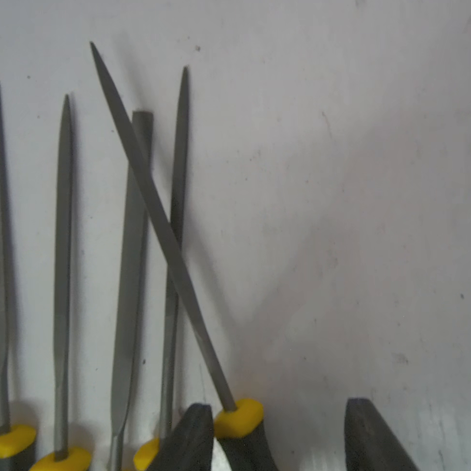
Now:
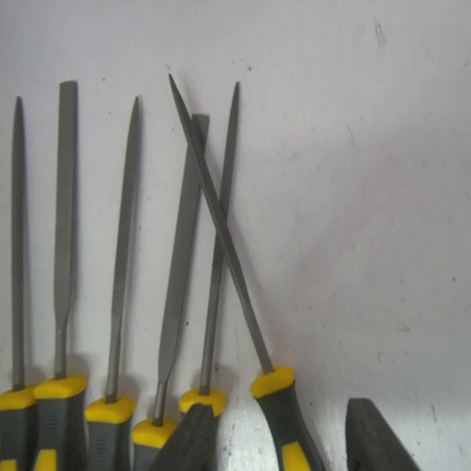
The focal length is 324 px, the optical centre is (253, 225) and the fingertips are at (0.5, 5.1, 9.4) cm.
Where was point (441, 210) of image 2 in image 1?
[444, 210]
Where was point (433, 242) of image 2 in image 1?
[435, 250]
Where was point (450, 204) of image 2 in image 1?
[455, 202]
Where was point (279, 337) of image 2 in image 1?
[251, 374]
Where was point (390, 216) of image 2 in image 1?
[380, 221]
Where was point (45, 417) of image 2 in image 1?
out of view
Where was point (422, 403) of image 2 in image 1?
[427, 447]
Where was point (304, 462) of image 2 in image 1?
out of view
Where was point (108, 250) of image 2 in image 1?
[47, 281]
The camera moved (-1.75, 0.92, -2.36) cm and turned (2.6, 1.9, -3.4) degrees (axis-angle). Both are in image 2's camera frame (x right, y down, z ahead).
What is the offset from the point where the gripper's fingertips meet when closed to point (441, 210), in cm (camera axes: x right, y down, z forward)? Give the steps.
In image 1: (444, 210)
Lens distortion: small
Without the rotation = (444, 210) rotated by (-2.6, -1.9, 3.4) degrees = (430, 236)
Parallax in y = 236 - 210 = 26 px
Pixels from centre = 236 - 225 = 11 px
Depth = (focal length · move down - pixels from centre · move ahead) / parallax = (324 · 0.92 - 11 · (-2.36)) / 26 = (298.08 - (-25.96)) / 26 = 324.04 / 26 = 12.5 cm
Right of the camera = (x - centre x) · depth / focal length = (441 - 253) · 12.5 / 324 = 7.3 cm
Down from the camera = (y - centre y) · depth / focal length = (210 - 225) · 12.5 / 324 = -0.6 cm
From the fingertips = (right, down, depth) - fingertips = (7.3, -0.6, 12.5) - (0.5, 5.1, 9.4) = (6.8, -5.7, 3.1) cm
Between the fingers? no
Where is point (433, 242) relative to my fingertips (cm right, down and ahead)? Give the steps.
In image 1: (435, 250)
Lens distortion: small
Without the rotation = (435, 250) rotated by (-2.6, -1.9, 3.4) degrees = (420, 275)
Parallax in y = 275 - 242 = 33 px
Pixels from centre = 275 - 225 = 50 px
Depth = (focal length · move down - pixels from centre · move ahead) / parallax = (324 · 0.92 - 50 · (-2.36)) / 33 = (298.08 - (-118)) / 33 = 416.08 / 33 = 12.6 cm
Right of the camera = (x - centre x) · depth / focal length = (433 - 253) · 12.6 / 324 = 7.0 cm
Down from the camera = (y - centre y) · depth / focal length = (242 - 225) · 12.6 / 324 = 0.7 cm
From the fingertips = (right, down, depth) - fingertips = (7.0, 0.7, 12.6) - (0.5, 5.1, 9.4) = (6.5, -4.4, 3.2) cm
Between the fingers? no
